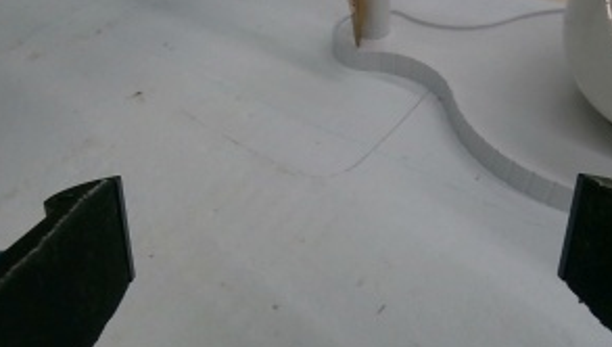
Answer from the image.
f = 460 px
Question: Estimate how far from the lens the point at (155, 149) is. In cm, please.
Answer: 27.1 centimetres

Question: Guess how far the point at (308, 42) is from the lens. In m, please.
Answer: 0.334 metres

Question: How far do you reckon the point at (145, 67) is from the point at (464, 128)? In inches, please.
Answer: 9.1 inches

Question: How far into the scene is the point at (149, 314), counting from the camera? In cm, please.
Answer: 19.6 centimetres

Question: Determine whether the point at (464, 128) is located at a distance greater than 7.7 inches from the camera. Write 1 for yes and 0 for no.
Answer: 1

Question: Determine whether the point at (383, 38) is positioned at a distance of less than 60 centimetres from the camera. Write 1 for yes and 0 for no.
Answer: 1

